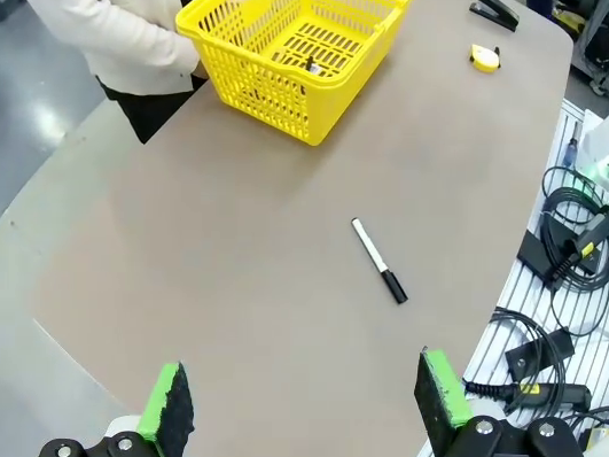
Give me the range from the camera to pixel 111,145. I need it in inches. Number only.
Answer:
66.6
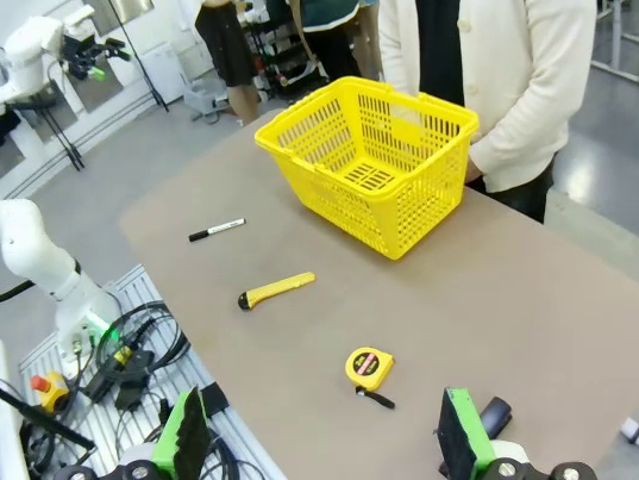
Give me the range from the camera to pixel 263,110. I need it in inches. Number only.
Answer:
131.5
